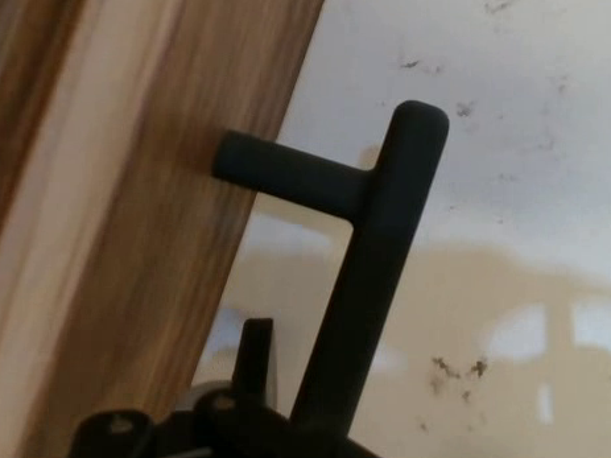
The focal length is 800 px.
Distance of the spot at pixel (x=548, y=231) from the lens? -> 26.1 centimetres.
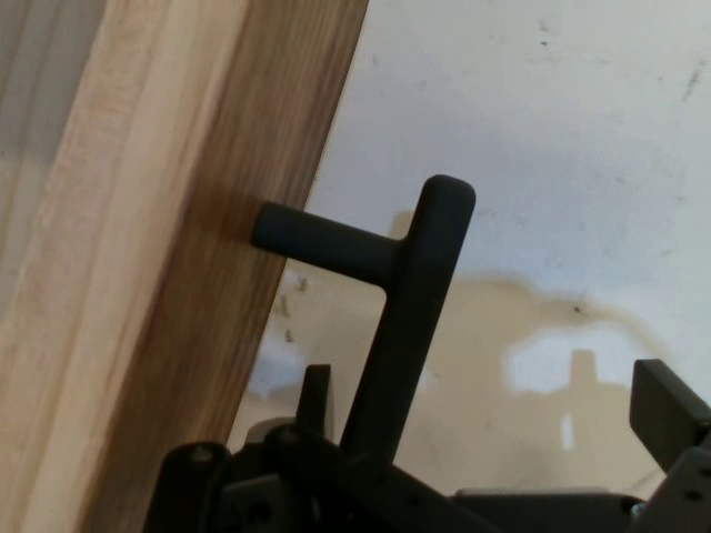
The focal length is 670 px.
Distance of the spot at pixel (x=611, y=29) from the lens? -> 24.8 centimetres.
